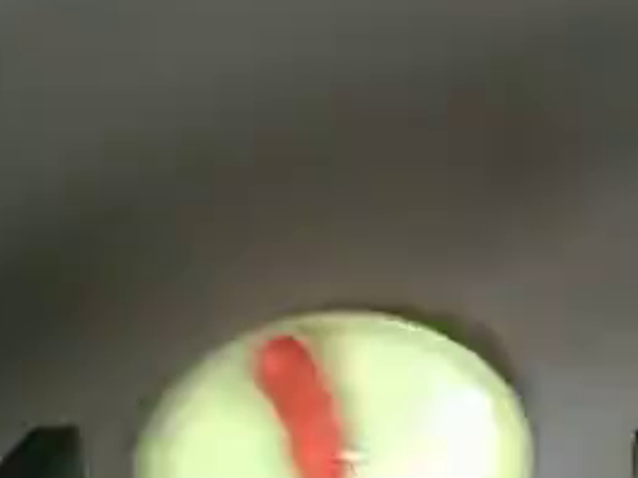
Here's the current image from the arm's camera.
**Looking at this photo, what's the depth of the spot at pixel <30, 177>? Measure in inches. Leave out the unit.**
16

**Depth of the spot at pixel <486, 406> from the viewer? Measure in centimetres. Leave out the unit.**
46

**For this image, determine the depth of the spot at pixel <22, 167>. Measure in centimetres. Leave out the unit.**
40

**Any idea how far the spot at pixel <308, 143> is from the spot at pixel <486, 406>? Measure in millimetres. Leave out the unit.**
163

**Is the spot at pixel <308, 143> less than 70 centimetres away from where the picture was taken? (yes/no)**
yes

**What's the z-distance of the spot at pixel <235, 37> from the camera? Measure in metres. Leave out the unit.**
0.37

